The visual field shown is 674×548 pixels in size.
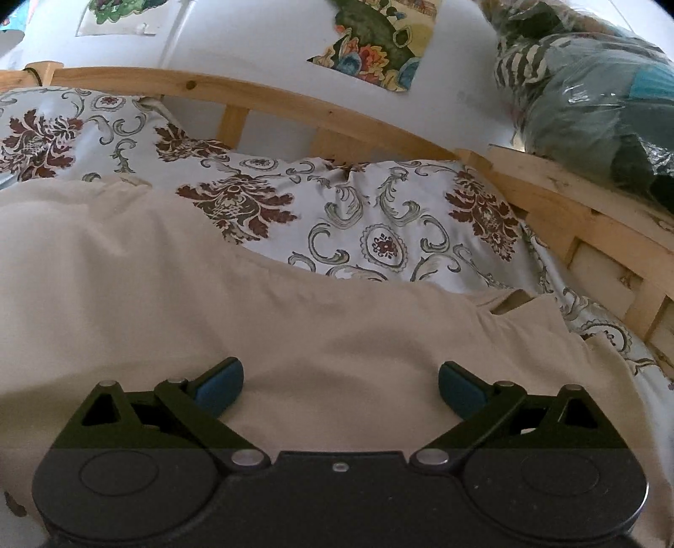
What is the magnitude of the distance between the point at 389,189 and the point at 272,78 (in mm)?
374

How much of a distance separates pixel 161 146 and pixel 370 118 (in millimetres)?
410

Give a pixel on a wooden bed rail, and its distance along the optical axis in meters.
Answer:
(294, 106), 0.537 meters

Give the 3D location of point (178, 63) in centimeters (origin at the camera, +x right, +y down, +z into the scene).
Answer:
(-35.0, -49.0, 47.9)

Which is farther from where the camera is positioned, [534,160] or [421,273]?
[534,160]

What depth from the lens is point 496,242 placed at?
0.431 m

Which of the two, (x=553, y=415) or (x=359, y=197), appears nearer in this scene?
(x=553, y=415)

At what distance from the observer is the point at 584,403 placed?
0.065m

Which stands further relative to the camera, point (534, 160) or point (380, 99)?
point (380, 99)

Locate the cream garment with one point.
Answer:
[210,295]

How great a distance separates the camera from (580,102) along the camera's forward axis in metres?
0.318

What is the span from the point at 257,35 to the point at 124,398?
0.726 metres

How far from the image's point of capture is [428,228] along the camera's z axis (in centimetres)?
40.8

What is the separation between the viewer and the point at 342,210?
416mm

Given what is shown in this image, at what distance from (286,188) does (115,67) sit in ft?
1.671

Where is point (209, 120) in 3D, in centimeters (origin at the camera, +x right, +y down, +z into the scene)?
(-26.2, -34.1, 52.4)

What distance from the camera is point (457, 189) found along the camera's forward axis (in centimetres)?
47.6

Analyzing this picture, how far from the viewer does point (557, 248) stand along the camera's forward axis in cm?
43.1

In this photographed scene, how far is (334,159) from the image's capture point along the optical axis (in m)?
0.603

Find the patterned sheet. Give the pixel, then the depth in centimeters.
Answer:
[379,220], 41.8 centimeters
